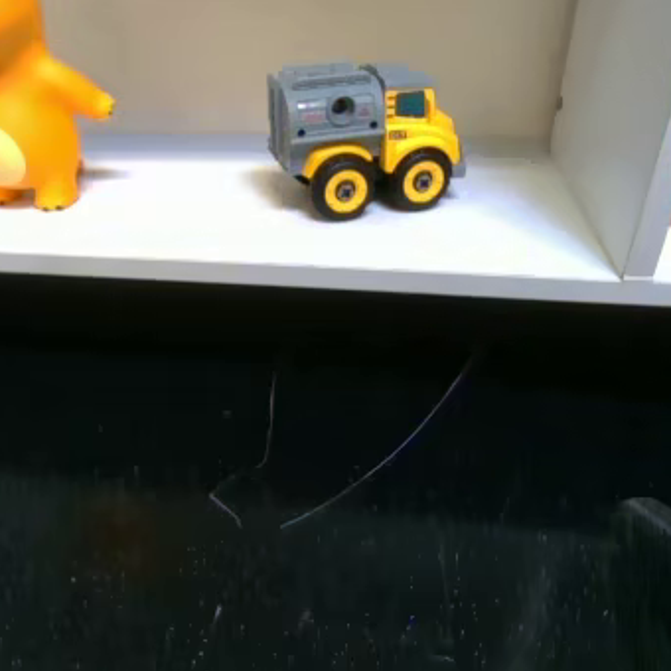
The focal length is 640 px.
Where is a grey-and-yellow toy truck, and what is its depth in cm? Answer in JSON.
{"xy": [358, 123], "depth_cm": 31.3}
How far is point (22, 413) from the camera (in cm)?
35.8
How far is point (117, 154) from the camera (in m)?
0.441
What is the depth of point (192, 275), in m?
0.310
